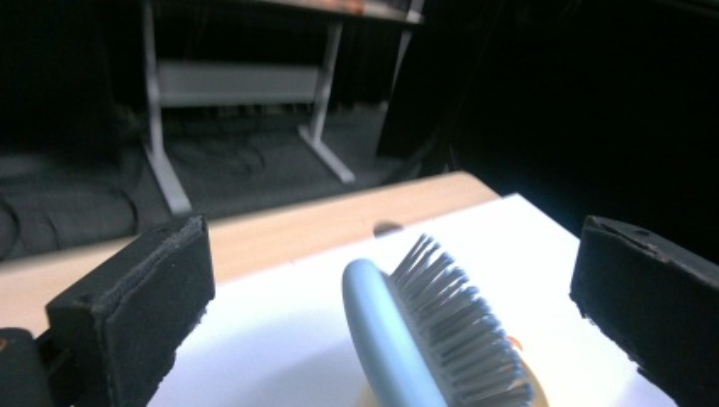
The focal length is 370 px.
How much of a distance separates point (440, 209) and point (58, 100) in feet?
3.94

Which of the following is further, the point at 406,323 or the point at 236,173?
the point at 236,173

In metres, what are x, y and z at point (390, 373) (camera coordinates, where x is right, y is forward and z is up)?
(0.007, 0.087, -0.040)

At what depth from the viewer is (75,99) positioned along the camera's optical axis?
42.90 inches

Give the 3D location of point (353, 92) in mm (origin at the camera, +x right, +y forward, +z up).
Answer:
(-37, 2292, 693)

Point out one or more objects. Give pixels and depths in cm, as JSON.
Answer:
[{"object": "brush", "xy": [433, 338], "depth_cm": 9.9}]

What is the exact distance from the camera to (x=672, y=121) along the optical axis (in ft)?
3.22

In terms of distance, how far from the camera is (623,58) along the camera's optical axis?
1.05m

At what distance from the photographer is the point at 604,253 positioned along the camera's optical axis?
81 mm

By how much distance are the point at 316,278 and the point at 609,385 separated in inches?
11.20

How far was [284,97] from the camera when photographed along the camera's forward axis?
1.68 meters

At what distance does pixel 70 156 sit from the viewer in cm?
124.8

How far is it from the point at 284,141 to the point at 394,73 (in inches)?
37.08

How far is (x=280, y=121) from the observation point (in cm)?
200.4

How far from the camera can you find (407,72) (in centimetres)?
148.3

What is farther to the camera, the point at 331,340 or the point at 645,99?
the point at 645,99

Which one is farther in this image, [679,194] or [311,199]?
[311,199]

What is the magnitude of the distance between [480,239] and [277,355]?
0.29 m
